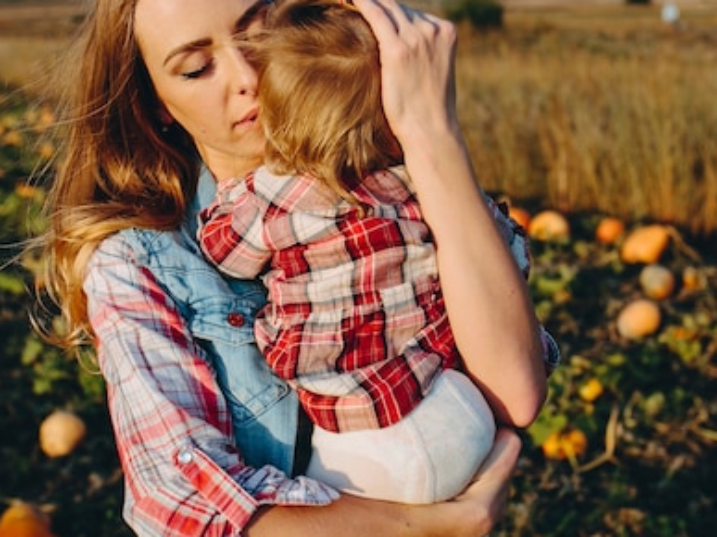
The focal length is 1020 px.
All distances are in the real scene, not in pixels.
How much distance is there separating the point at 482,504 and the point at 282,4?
2.77ft

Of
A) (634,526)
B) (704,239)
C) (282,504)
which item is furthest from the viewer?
(704,239)

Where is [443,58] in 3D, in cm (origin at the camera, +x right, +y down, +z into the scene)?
(13, -33, 159)

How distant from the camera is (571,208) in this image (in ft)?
22.5

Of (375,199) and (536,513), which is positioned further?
(536,513)

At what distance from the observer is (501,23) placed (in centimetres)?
2762

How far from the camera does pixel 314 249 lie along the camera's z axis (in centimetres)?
158

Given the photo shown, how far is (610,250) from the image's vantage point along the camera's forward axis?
6.06 meters

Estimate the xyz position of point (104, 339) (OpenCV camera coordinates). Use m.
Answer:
(-0.38, 0.11, 1.55)

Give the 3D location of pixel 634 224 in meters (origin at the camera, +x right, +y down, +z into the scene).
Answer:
(1.73, -0.27, 6.43)

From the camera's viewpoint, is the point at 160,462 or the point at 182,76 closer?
the point at 160,462

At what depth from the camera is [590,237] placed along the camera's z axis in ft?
21.0

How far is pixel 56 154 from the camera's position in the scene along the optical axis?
7.04 feet

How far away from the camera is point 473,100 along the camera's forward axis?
8.32 metres

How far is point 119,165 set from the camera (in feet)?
6.17

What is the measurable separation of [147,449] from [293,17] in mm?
692

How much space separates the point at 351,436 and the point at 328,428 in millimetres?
45

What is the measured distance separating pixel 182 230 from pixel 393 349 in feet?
1.51

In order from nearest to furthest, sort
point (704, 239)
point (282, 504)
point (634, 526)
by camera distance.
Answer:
point (282, 504)
point (634, 526)
point (704, 239)

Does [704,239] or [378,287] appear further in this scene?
[704,239]

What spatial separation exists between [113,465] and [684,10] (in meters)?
50.8

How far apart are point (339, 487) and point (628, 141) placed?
5.37 meters

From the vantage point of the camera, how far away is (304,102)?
61.0 inches
